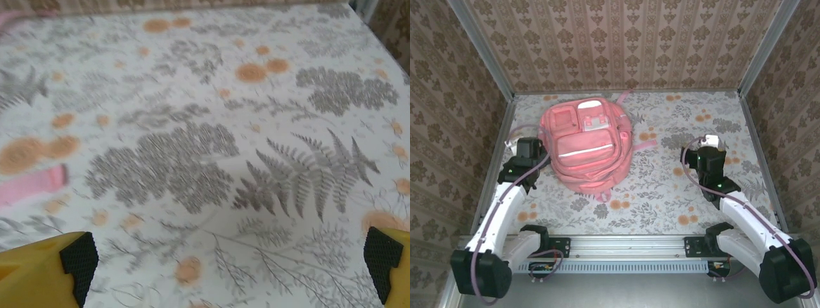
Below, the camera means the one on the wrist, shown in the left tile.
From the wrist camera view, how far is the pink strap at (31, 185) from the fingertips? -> I'd put it at 0.253 m.
